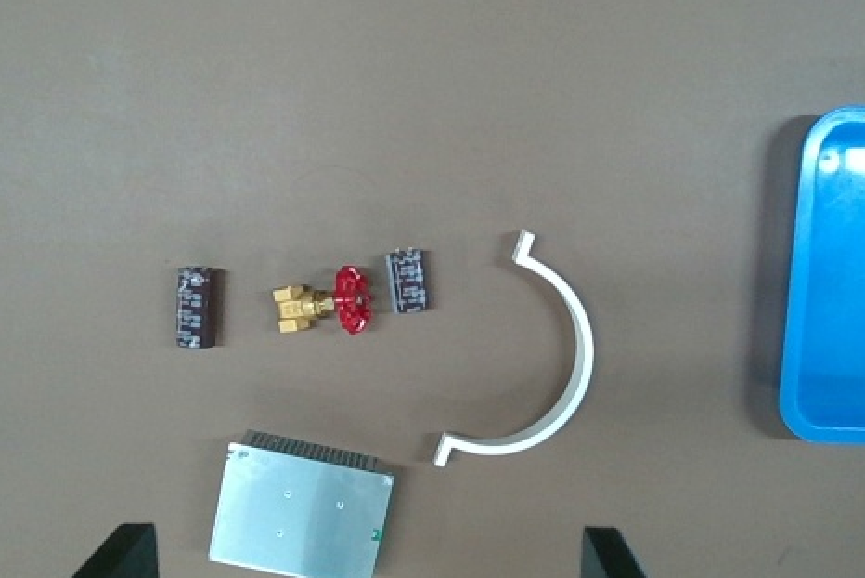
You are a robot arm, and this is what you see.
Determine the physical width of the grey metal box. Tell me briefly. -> Probably around 0.128 metres.
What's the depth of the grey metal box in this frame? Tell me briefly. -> Depth: 0.560 metres.
